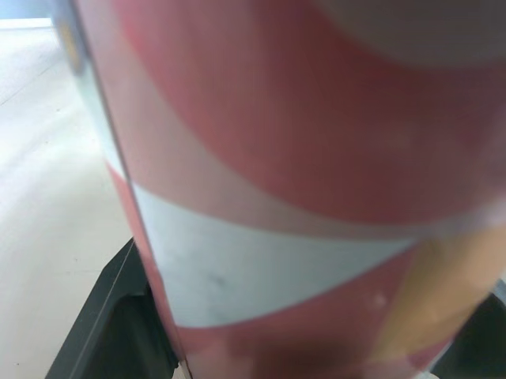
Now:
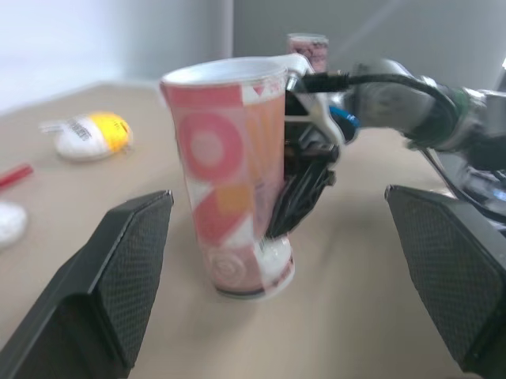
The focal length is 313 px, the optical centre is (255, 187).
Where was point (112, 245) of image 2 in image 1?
on the gripper
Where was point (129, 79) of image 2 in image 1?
out of view
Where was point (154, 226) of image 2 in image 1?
on the gripper
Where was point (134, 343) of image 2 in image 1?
on the gripper
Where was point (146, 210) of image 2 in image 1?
on the gripper
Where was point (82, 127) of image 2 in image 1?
out of view
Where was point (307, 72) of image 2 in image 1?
out of view
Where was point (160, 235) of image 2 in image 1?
on the gripper
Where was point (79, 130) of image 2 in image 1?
out of view
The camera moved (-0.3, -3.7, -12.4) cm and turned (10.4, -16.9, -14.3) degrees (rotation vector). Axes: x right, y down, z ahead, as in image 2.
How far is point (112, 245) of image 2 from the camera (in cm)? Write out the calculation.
Match in image 1: it moves with the camera, so can't triangulate
Estimated depth ≈ 6.4 cm
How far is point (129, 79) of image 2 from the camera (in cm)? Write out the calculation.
Match in image 1: out of view, so can't triangulate
Estimated depth ≈ 84.4 cm
